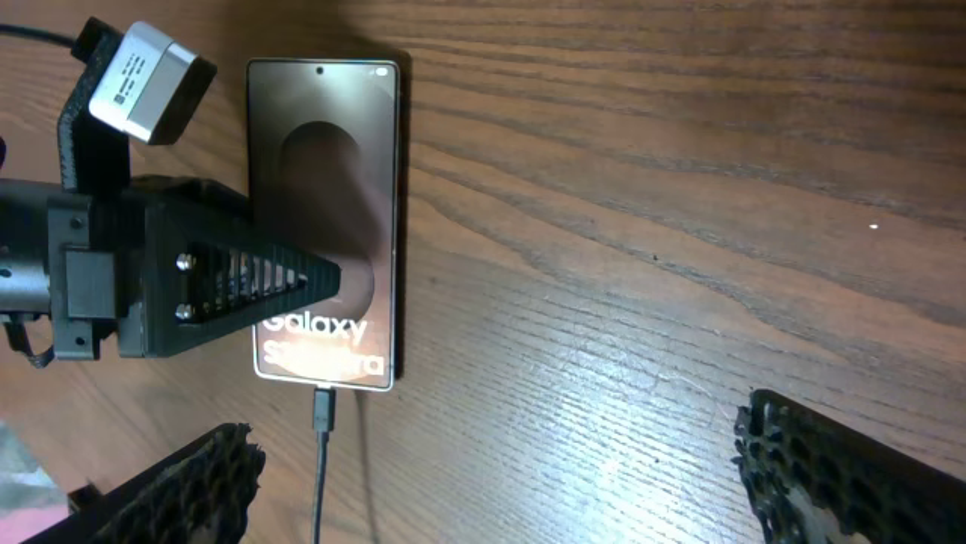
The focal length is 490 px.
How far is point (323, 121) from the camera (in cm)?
23.8
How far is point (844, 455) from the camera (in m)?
0.070
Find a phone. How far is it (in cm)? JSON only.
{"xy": [323, 103], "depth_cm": 23.5}
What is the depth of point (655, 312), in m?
0.181
